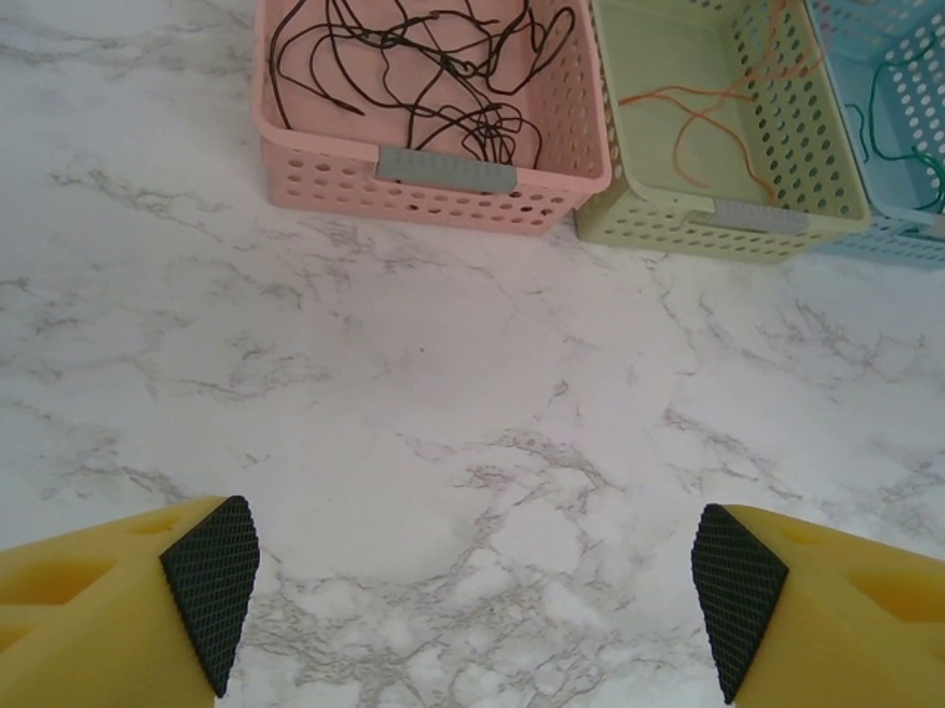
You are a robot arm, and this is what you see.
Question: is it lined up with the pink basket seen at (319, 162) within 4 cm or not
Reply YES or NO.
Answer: NO.

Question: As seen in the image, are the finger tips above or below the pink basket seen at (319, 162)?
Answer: Below.

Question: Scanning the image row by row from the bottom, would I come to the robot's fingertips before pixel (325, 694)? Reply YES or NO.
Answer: NO.

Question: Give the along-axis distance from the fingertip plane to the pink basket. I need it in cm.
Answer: 26.0 cm.

